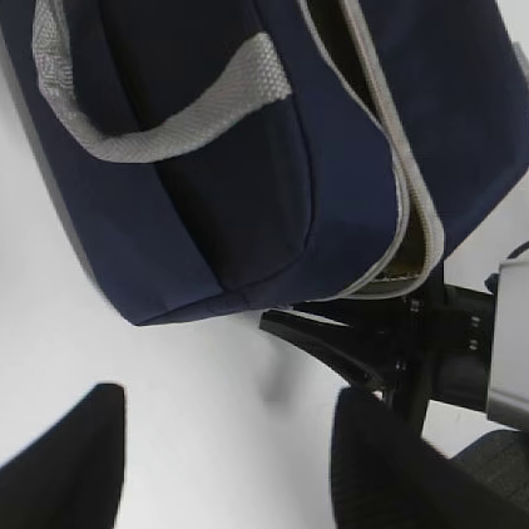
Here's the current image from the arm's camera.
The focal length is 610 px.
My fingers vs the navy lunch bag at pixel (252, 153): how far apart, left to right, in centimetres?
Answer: right by 0.7 centimetres
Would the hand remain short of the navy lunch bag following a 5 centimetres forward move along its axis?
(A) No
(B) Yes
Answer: B
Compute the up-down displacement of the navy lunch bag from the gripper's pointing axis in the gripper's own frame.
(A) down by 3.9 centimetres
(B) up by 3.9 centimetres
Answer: B
